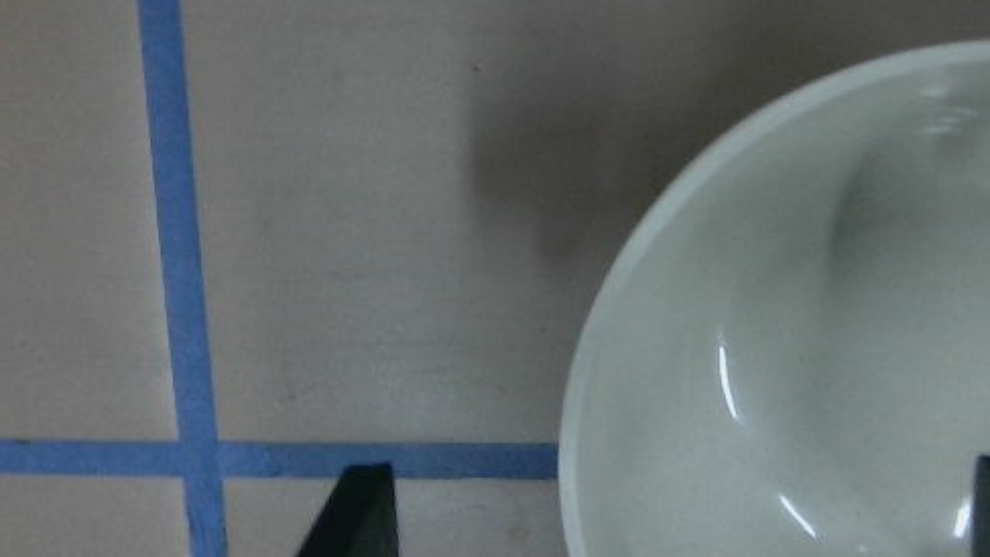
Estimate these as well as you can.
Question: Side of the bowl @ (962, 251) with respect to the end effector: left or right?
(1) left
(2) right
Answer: 2

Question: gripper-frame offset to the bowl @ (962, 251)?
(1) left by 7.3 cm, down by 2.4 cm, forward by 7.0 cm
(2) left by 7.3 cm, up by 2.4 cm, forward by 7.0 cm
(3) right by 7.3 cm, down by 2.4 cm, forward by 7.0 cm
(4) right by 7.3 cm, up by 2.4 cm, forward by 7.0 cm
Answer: 4

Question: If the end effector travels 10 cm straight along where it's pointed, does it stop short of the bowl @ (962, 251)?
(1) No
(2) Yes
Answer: 1

